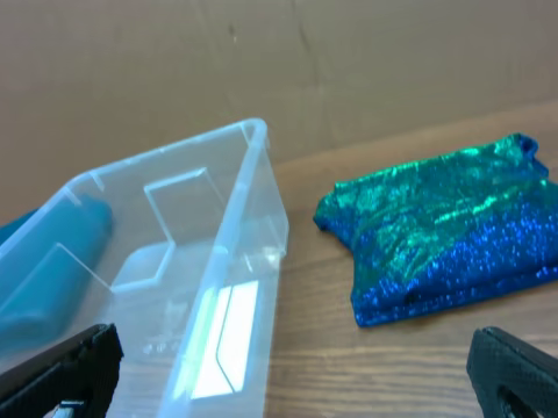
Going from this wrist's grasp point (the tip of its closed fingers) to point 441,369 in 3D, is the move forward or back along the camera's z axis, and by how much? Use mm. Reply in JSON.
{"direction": "forward", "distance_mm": 171}

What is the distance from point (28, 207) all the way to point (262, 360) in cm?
76.3

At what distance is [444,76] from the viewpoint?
0.524 m

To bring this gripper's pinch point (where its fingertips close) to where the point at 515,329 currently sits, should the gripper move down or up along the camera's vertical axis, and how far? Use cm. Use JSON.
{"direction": "down", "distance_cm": 5.4}

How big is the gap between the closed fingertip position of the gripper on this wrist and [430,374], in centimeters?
21.9

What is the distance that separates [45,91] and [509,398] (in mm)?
782

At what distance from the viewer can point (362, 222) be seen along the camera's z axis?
374 millimetres

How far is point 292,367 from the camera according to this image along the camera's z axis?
31.3cm

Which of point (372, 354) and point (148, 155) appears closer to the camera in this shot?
point (372, 354)

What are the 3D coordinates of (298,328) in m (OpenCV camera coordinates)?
(0.018, 0.109, 0.345)

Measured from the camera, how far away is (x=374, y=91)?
55.7 cm

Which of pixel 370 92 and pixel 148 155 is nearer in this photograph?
pixel 148 155

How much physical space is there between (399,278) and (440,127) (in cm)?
33.9

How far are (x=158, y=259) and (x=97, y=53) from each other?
1.161ft

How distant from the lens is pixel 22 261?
40.2 cm

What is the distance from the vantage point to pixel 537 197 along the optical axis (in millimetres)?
296

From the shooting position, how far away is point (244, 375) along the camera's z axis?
0.313 metres

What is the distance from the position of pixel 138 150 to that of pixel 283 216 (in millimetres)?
377

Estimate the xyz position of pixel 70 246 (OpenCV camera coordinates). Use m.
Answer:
(-0.251, 0.045, 0.462)

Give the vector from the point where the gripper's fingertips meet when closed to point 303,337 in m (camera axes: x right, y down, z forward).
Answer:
(0.019, 0.079, 0.239)

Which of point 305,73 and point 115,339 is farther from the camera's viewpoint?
point 305,73

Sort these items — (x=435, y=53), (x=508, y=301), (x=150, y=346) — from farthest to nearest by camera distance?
(x=435, y=53), (x=150, y=346), (x=508, y=301)

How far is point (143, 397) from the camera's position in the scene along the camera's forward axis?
1.126 feet

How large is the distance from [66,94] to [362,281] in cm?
61.4

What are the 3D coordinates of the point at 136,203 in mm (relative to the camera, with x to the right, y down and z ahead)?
(-188, -7, 507)

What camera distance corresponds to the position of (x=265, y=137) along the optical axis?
398mm

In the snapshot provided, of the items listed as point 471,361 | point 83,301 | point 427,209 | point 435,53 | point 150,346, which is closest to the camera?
point 471,361
